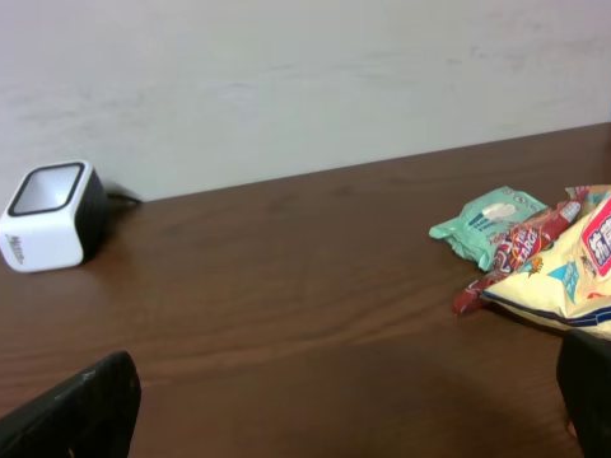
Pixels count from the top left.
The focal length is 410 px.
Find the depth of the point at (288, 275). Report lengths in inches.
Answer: That's 15.9 inches.
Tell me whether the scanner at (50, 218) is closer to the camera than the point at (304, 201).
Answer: yes
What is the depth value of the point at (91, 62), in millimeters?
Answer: That's 515 millimeters.
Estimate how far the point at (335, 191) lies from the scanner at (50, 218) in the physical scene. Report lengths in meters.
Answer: Around 0.323 meters, point to point.
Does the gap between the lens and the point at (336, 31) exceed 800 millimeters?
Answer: no
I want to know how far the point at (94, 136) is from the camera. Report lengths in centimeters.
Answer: 55.7 centimeters from the camera.
